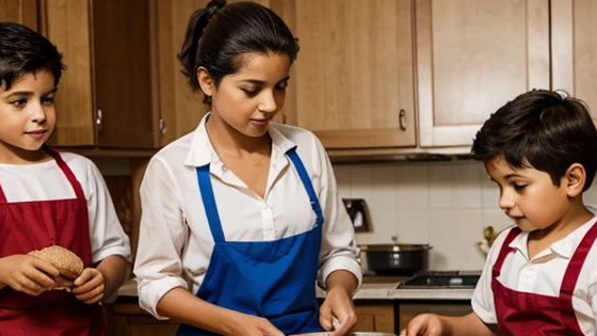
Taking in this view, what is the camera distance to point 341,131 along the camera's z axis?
9.99ft

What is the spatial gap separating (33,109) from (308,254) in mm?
653

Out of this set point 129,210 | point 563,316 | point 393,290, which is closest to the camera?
point 563,316

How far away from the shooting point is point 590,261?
1.39m

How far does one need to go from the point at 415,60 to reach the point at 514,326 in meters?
1.63

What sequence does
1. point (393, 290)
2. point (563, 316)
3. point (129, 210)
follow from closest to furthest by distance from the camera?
point (563, 316), point (393, 290), point (129, 210)

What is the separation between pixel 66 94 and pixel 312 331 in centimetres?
161

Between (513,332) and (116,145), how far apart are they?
188 cm

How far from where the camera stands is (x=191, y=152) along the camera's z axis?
63.3 inches

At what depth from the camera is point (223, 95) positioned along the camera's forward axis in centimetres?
156

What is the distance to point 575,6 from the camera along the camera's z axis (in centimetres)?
283

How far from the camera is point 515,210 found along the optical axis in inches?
56.8

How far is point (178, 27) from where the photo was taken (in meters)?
3.20

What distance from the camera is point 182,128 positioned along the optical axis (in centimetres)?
322

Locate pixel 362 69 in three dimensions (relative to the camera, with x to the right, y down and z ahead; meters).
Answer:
(0.23, -0.35, 3.01)

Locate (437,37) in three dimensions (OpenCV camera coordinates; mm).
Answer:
(490, -458, 2944)

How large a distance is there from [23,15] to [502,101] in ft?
5.36

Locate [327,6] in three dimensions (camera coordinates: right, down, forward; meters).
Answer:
(0.11, -0.58, 3.04)

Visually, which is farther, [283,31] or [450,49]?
[450,49]

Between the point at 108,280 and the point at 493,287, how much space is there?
0.81m

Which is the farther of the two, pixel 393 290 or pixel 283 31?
pixel 393 290

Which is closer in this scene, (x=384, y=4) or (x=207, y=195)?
(x=207, y=195)

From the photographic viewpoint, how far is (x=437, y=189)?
332 cm
